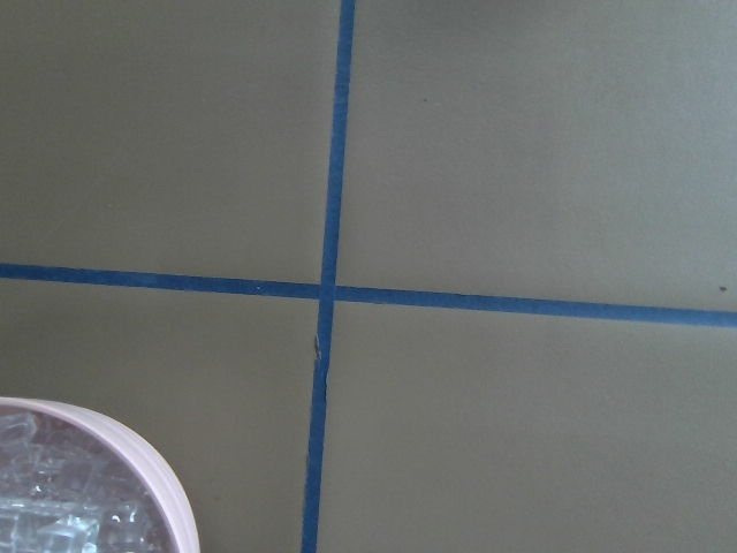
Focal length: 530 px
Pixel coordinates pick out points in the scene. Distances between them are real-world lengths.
Q1. Distance between the spot at pixel 508,445 and the spot at pixel 704,283 please
A1. around 16.8 cm

Q2. The spot at pixel 685,67 and the spot at pixel 342,377: distance?
A2. around 31.3 cm

Q3. Say how far the spot at pixel 297,154 is from the spot at pixel 207,303.
A3. around 11.7 cm

Q4. How far is the spot at pixel 685,67 from where the picture was taken?
A4. around 36.0 cm

Q5. How far into the scene is the spot at pixel 628,24, counting from the camera?
A5. around 36.2 cm

Q6. So how far away from us is the spot at pixel 297,154 in this picture?
A6. around 36.3 cm

Q7. From the camera, how far is the spot at pixel 342,377?
A7. around 35.3 cm

